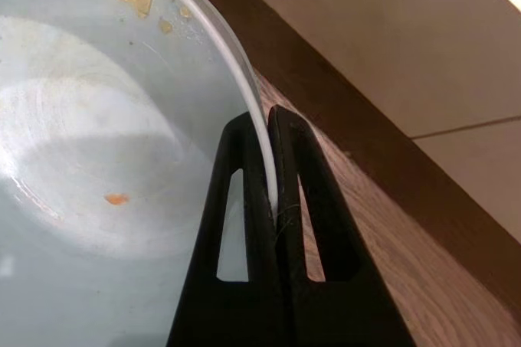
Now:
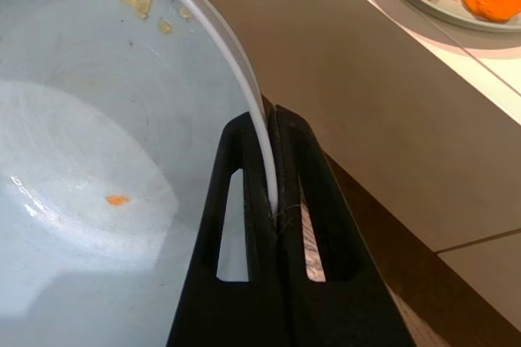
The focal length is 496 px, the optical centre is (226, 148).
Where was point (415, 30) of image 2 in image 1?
out of view
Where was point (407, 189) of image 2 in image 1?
[388, 77]
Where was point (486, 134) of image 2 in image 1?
[481, 22]
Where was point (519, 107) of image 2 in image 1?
out of view
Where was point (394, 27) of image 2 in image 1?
out of view
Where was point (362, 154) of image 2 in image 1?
[341, 39]
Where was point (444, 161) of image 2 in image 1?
[431, 49]
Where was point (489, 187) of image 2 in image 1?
[476, 77]
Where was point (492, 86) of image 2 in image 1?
out of view
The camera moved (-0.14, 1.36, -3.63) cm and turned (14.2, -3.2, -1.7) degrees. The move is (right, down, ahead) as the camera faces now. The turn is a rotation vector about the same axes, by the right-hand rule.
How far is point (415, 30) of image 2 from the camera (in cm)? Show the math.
In image 1: out of view, so can't triangulate
Estimated depth ≈ 35.8 cm
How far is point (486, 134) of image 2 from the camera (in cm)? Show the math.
In image 1: (481, 22)
Lens distortion: small
Corrected for the turn = (481, 22) rotated by (-14.2, 3.2, 1.7) degrees = (511, 154)
Disparity in x = 511 − 486 = 25 px
Pixels from centre = 511 − 226 = 285 px
Depth = (focal length × move right − pixels from centre × move ahead) / disparity = (496 × (-0.14) − 285 × (-3.63)) / 25 = (-69.44 − (-1034.55)) / 25 = 965.11 / 25 = 38.6 cm
